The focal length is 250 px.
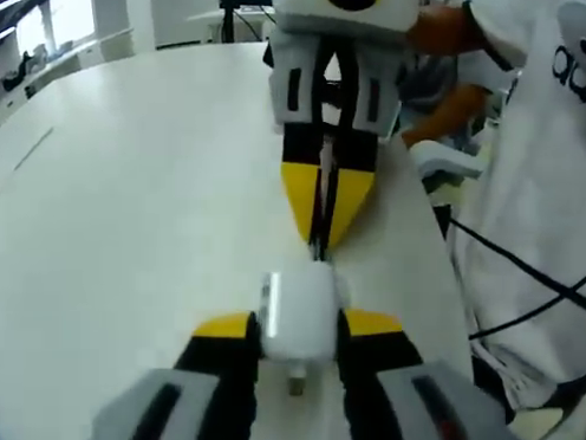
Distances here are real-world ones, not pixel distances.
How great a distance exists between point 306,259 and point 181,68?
47.2 cm

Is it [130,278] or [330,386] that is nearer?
[330,386]

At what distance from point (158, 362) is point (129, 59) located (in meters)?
0.82

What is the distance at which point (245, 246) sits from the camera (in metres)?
0.16

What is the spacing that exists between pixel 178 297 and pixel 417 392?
13.1cm

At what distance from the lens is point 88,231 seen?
15.3cm

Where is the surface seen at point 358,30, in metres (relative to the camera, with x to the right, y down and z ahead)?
(0.036, -0.102, 0.103)

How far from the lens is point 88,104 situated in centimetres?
31.5

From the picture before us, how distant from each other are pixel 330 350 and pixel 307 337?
0.035ft

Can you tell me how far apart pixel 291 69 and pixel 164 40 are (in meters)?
5.60

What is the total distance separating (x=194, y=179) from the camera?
19.5cm

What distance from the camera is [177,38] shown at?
359.5 cm

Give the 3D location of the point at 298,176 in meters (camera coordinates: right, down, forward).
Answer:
(0.003, -0.024, 0.135)

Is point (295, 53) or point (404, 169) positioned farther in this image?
point (404, 169)

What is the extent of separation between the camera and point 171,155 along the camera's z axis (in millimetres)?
214

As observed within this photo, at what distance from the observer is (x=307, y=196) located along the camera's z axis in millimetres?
138

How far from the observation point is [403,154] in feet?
0.76

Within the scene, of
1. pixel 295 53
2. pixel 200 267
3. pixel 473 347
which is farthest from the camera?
pixel 473 347

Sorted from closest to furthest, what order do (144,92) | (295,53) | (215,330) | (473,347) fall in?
(215,330) → (295,53) → (473,347) → (144,92)

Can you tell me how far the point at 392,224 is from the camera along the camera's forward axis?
0.570 ft

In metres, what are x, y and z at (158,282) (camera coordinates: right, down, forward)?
(-0.084, 0.041, 0.137)
